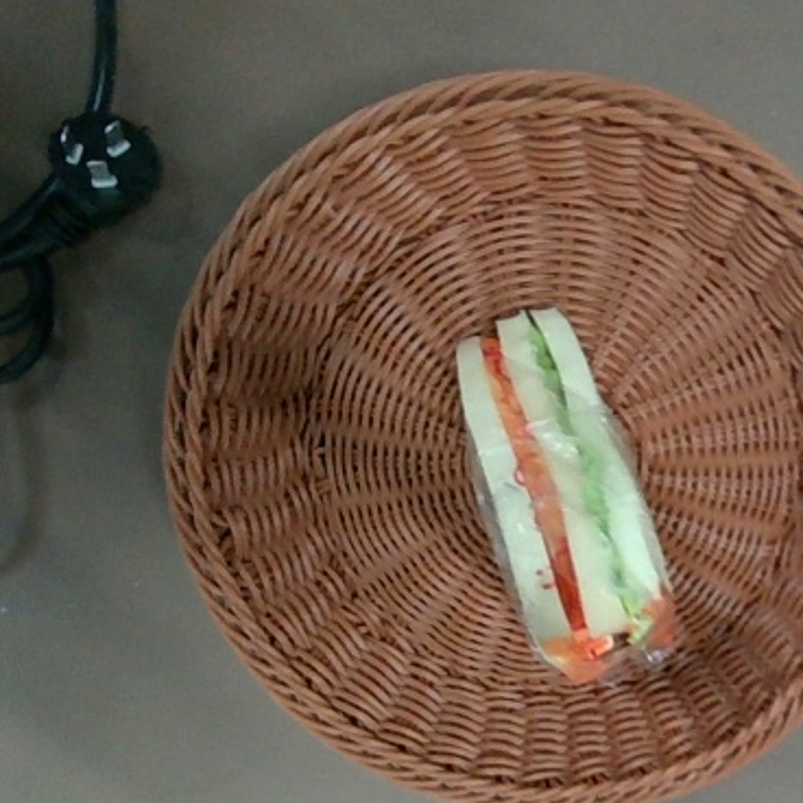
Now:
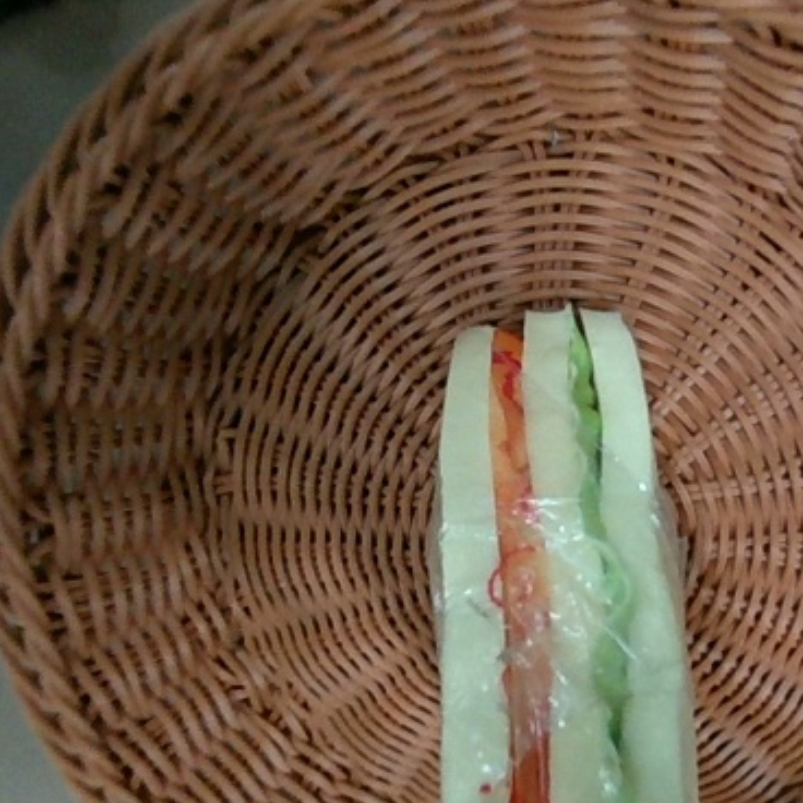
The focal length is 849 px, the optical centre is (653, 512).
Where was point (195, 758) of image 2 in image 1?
[346, 669]
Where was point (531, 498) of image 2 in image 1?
[527, 425]
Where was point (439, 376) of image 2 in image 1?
[450, 378]
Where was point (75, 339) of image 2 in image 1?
[222, 402]
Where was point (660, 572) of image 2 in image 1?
[612, 447]
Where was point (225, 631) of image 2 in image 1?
[345, 586]
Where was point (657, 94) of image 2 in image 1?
[546, 167]
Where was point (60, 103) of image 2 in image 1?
[165, 263]
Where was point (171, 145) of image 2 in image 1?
[261, 268]
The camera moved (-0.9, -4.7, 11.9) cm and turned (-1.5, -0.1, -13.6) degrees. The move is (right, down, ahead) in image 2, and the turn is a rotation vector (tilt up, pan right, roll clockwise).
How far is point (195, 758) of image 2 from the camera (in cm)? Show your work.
In image 1: (346, 669)
Lens distortion: small
With the camera's turn undone = (346, 669) rotated by (1.5, 0.1, 13.6) degrees = (323, 570)
Shift in y = 570 - 758 = -188 px
Pixels from centre = 570 - 512 = 58 px
Depth = (focal length * move down - pixels from centre * move ahead) / shift = (849 * (-4.7) - 58 * 11.9) / (-188) = (-3990.3 - 690.2) / (-188) = -4680.5 / (-188) = 24.9 cm
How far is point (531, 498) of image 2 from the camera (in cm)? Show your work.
In image 1: (527, 425)
Lens distortion: small
With the camera's turn undone = (527, 425) rotated by (1.5, 0.1, 13.6) degrees = (555, 376)
Shift in y = 376 - 498 = -122 px
Pixels from centre = 376 - 512 = -136 px
Depth = (focal length * move down - pixels from centre * move ahead) / shift = (849 * (-4.7) - (-136) * 11.9) / (-122) = (-3990.3 - (-1618.4)) / (-122) = -2371.9 / (-122) = 19.4 cm
